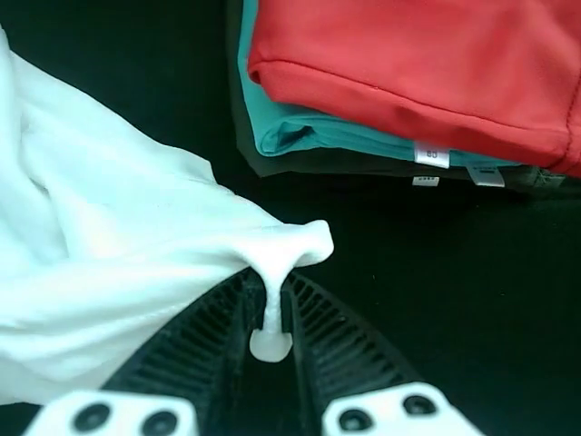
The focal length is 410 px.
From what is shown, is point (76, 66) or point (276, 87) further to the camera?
point (76, 66)

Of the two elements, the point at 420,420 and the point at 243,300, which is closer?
the point at 420,420

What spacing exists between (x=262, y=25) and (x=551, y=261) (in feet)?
0.64

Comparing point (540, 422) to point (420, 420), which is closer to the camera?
point (420, 420)

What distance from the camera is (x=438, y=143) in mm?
164

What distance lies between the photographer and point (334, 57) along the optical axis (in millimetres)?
148

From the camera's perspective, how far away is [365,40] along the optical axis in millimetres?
153

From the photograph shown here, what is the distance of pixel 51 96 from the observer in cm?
19.8

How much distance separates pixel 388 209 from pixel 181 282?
121mm

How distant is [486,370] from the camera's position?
22.1 cm

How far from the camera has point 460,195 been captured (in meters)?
0.22

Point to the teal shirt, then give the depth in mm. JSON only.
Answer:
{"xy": [309, 136], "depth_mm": 179}

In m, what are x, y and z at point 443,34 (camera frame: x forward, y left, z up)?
(0.160, -0.061, 0.069)

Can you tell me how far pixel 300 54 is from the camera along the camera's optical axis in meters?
0.15

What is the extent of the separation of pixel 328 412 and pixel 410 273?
0.16 m

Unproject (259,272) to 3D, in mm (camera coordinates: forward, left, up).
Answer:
(131, 9, -19)

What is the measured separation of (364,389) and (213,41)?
0.610ft

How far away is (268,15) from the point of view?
6.03 inches
